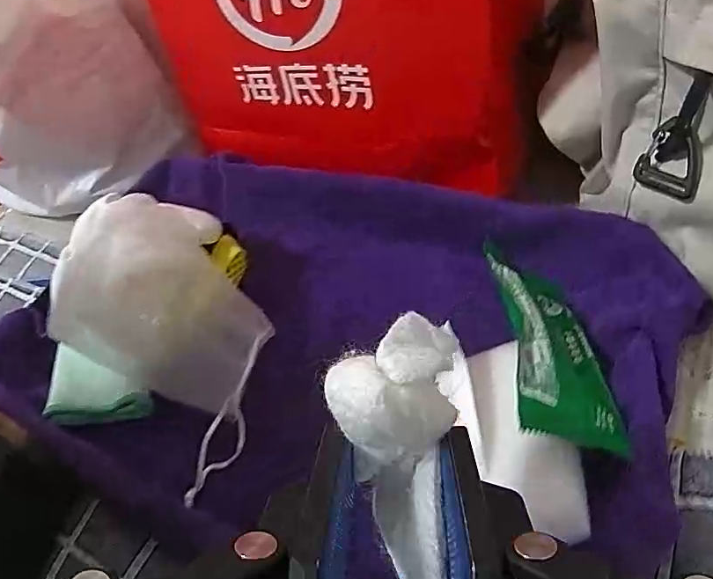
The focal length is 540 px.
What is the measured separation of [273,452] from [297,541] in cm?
16.4

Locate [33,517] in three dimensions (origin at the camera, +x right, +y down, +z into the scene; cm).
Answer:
(-15.4, 10.5, 20.5)

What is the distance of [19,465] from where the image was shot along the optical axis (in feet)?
0.66

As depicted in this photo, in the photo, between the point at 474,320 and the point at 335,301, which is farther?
the point at 335,301

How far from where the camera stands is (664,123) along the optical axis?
21.8 cm

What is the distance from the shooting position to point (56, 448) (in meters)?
0.22

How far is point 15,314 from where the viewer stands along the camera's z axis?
0.929 feet

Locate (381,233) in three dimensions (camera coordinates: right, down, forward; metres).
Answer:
(0.014, -0.032, 0.311)

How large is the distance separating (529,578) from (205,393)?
0.635ft

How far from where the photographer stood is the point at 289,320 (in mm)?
287

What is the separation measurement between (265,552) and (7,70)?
0.36 metres

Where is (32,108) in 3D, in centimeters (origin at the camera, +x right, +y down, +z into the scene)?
(-22.7, -12.6, 31.3)

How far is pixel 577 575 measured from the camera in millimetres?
65

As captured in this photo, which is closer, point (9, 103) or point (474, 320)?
point (474, 320)

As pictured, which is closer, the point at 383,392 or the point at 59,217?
the point at 383,392

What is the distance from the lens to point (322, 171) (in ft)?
1.10

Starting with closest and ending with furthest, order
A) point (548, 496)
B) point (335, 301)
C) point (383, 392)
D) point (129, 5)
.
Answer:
point (383, 392), point (548, 496), point (335, 301), point (129, 5)

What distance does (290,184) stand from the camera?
1.069 ft

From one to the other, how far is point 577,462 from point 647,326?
0.266 ft

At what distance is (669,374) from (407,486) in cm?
14.1

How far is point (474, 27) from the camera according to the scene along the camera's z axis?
9.00 inches

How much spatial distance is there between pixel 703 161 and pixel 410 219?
0.522 feet

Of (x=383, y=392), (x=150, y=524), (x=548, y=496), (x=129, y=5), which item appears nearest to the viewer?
(x=383, y=392)
